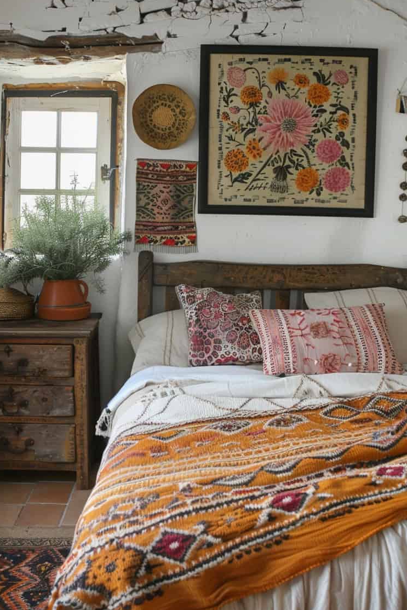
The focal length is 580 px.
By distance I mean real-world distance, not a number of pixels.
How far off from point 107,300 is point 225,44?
144cm

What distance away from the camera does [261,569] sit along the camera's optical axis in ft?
3.77

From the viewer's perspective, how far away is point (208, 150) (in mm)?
2955

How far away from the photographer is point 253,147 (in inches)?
116

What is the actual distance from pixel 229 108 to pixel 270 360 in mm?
1346

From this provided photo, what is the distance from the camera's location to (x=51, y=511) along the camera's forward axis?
2.43 m

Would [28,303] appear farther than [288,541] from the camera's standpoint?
Yes

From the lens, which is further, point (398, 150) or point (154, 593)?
point (398, 150)

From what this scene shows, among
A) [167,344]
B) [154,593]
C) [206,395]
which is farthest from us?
[167,344]

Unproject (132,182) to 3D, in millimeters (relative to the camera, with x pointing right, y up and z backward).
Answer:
(-365, 632, -2986)

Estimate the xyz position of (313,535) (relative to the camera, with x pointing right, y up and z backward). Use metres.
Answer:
(0.22, -0.46, -1.18)

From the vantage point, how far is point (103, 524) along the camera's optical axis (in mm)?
1235

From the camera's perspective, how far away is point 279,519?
122 centimetres

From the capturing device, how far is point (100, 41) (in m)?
2.90

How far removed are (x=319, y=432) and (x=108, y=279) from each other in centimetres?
169

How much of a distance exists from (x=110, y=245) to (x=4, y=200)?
881mm

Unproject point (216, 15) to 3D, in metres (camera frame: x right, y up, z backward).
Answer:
(0.06, 1.46, -2.90)

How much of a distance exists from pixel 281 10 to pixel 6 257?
185 cm

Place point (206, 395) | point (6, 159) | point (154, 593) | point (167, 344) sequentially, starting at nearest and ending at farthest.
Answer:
point (154, 593) → point (206, 395) → point (167, 344) → point (6, 159)

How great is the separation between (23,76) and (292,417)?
8.11 feet

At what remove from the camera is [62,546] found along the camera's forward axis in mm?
2152

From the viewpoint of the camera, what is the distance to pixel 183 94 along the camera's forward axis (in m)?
2.91
